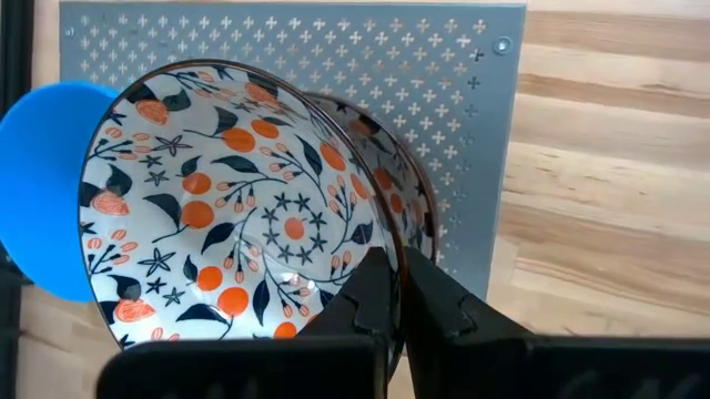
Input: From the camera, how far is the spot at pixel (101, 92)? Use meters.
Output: About 0.197 meters
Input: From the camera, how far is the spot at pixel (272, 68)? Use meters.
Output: About 0.241 meters
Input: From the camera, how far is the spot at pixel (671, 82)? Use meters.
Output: About 0.303 meters
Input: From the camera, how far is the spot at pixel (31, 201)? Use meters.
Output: About 0.223 meters
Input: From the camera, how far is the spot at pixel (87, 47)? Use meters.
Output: About 0.271 meters
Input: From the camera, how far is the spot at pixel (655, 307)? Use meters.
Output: About 0.321 meters
